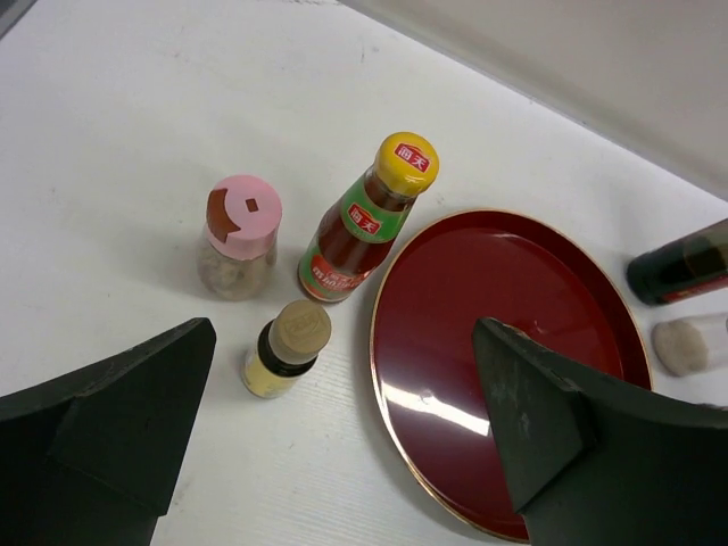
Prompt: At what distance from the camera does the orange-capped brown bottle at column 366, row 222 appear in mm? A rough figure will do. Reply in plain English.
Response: I'd say 262 millimeters.

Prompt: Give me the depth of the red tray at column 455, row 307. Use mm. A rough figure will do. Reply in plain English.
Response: Close to 425 millimeters.

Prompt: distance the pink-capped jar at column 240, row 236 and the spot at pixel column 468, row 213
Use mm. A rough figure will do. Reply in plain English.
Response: Just about 248 millimeters.

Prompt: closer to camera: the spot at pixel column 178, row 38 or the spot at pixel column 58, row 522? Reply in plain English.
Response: The spot at pixel column 58, row 522, by the look of it.

